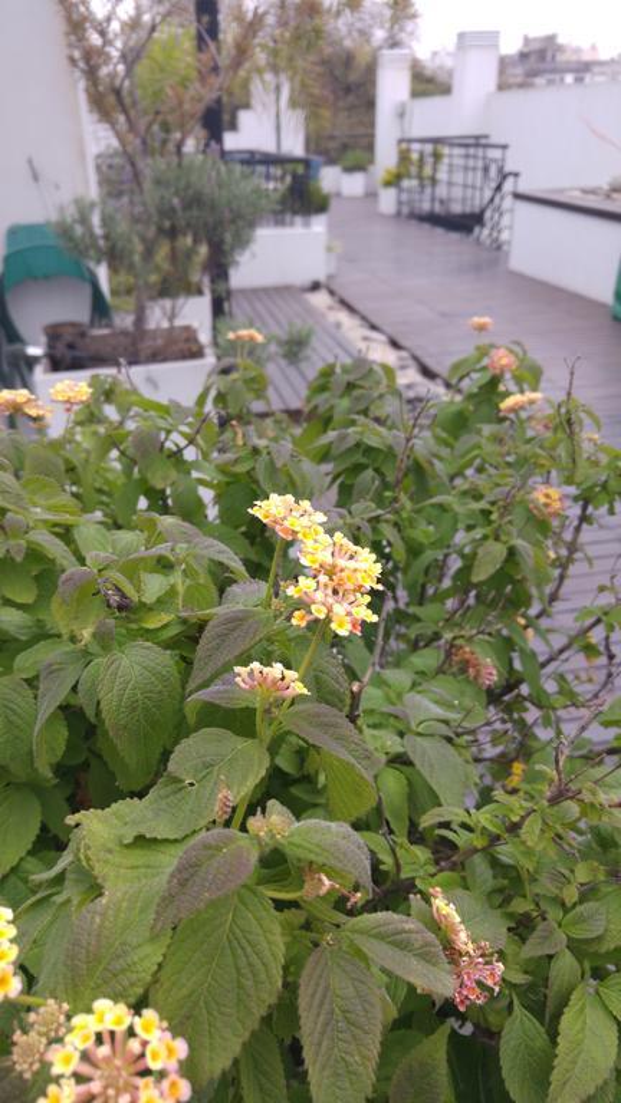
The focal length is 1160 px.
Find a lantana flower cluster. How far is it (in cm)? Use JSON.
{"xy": [117, 1059], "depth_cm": 35.1}
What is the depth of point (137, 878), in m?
0.377
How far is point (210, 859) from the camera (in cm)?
37.0
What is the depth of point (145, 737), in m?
0.404
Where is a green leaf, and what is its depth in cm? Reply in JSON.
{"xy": [222, 978], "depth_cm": 36.8}
